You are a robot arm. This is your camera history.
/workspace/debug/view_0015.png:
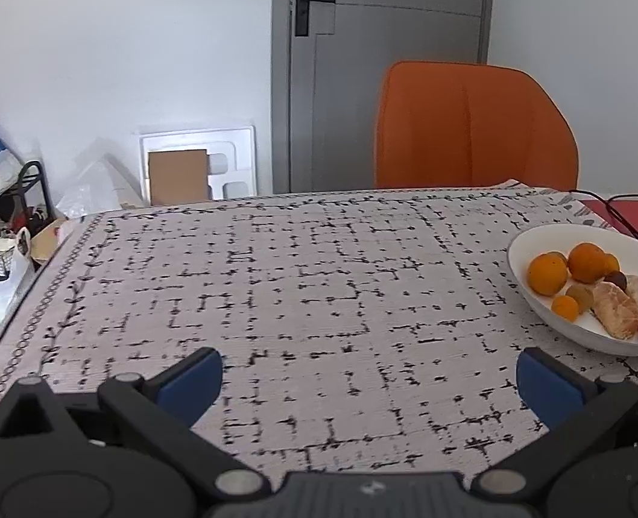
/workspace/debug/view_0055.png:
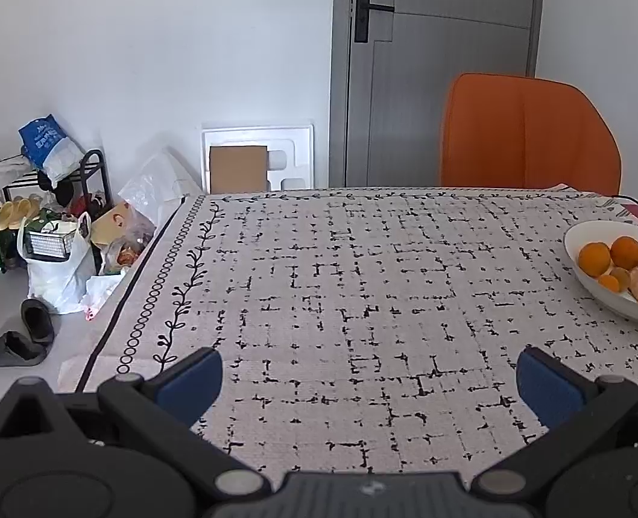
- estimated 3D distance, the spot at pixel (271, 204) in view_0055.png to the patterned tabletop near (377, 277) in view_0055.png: 23.4 centimeters
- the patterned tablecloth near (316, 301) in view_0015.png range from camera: 38.0 centimeters
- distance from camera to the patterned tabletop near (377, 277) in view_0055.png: 45.0 centimeters
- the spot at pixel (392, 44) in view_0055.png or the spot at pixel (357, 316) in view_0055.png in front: the spot at pixel (357, 316) in view_0055.png
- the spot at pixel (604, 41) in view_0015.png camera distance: 98.5 centimeters
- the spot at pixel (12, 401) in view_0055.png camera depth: 7.5 centimeters
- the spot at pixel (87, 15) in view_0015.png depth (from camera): 139.7 centimeters
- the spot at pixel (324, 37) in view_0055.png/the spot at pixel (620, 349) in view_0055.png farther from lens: the spot at pixel (324, 37) in view_0055.png
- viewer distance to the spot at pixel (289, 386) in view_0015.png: 30.2 centimeters
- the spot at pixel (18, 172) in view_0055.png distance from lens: 166.3 centimeters
